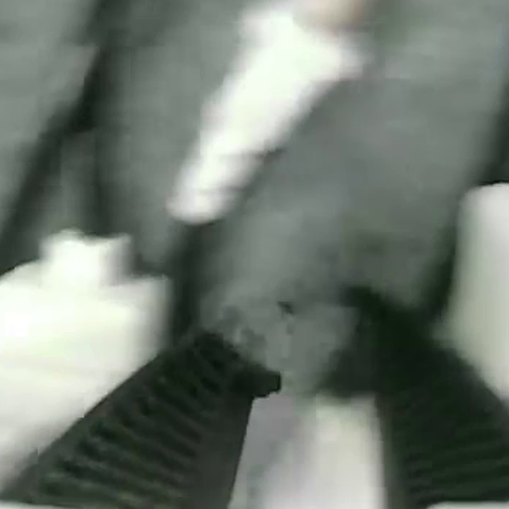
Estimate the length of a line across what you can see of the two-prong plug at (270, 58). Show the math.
Actual size: about 1.7 cm
Edge pixels: (239, 28), (318, 103)
Size in the image = sqrt((318 - 239)^2 + (103 - 28)^2) = 109 px
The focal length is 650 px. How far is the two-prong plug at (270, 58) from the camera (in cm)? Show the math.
Distance = focal length * actual size / size in the image = 650 * 1.7 / 109 = 10.1 cm
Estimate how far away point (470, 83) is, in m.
0.103
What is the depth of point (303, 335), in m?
0.116
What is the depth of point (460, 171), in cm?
10.7
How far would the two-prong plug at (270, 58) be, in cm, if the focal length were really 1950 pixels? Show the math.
Distance = focal length * actual size / size in the image = 1950 * 1.7 / 109 = 30.4 cm
